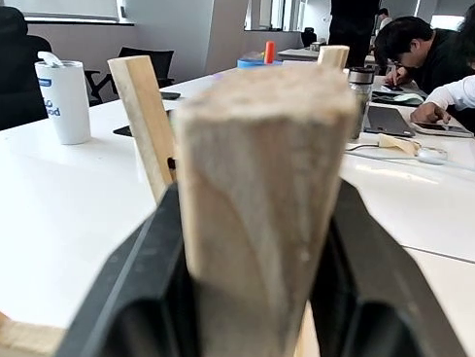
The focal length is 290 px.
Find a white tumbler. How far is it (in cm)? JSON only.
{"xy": [62, 83], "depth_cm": 60.4}
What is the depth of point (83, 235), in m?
0.382
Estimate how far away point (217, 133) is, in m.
0.054
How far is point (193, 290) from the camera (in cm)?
6.3
